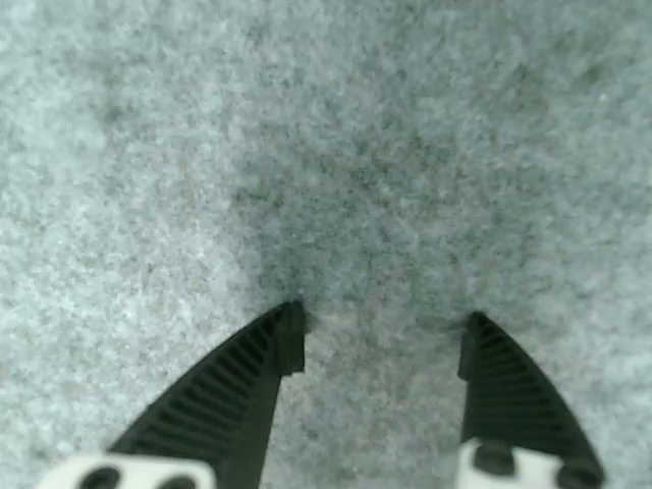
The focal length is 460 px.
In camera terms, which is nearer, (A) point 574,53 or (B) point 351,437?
(A) point 574,53

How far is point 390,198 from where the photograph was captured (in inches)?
3.91

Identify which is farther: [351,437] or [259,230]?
[351,437]

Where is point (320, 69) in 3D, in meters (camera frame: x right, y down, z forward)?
(-0.001, -0.034, 0.088)

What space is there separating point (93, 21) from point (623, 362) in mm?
143

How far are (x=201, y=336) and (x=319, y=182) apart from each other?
49 mm

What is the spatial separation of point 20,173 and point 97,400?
2.40 inches

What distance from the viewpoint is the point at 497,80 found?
9.0cm

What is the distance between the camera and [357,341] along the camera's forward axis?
115 millimetres

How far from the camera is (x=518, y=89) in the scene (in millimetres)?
90

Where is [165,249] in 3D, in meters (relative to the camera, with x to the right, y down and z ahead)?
(-0.035, 0.001, 0.104)

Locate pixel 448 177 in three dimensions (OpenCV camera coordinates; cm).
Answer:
(2.6, -1.5, 9.8)

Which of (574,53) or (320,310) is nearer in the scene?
(574,53)

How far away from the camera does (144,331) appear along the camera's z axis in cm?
11.3

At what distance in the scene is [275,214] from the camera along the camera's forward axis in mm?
101

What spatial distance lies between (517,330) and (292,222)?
62 mm

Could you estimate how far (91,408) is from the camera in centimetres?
12.2

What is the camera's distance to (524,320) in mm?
113

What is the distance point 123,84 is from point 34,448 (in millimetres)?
105

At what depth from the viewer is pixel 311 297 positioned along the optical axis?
0.110 m
